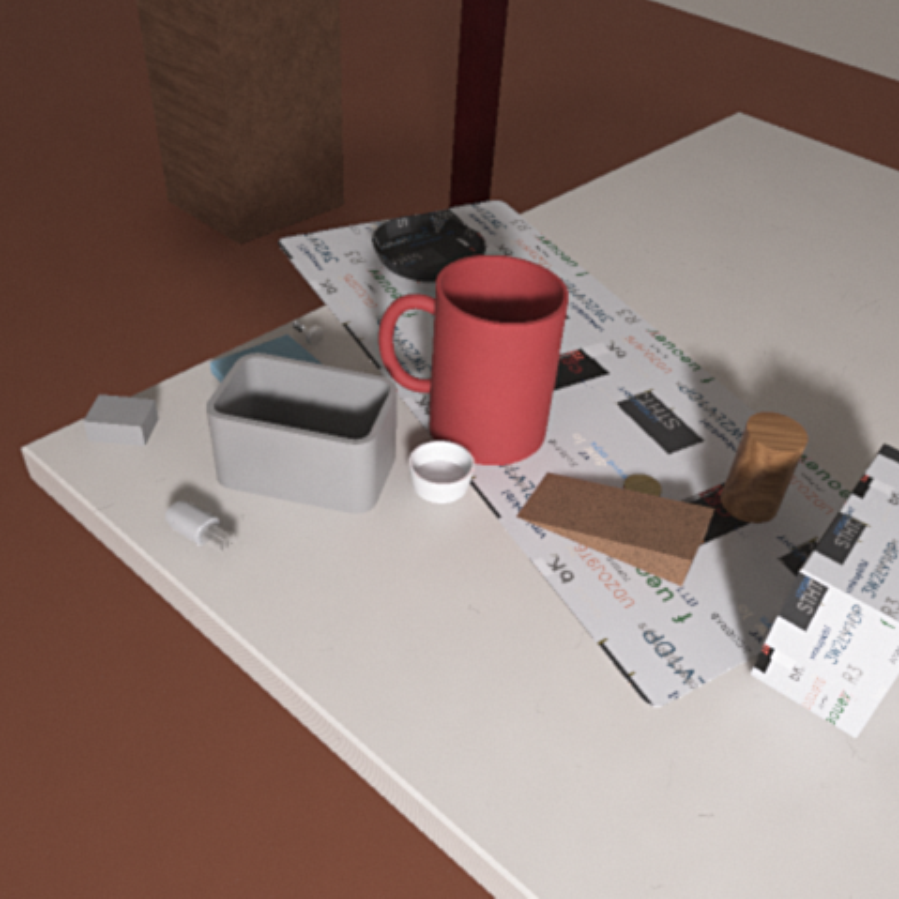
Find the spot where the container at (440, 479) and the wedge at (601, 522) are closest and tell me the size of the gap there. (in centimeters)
3.7
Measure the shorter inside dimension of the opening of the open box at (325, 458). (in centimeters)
5.9
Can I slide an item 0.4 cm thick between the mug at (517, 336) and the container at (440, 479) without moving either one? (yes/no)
yes
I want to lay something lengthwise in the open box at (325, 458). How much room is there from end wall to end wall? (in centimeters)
9.4
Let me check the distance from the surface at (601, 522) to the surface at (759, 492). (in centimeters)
10.3
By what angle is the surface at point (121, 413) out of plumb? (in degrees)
89
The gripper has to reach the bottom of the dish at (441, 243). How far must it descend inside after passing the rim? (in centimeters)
1.3
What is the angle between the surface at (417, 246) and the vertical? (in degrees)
90
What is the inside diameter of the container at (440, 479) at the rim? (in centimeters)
3.8
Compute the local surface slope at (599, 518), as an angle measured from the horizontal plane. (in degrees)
12
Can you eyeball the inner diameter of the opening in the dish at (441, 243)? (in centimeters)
9.7
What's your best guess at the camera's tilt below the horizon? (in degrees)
41
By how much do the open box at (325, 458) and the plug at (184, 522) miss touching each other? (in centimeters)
2.8
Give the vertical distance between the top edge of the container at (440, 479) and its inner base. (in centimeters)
1.3
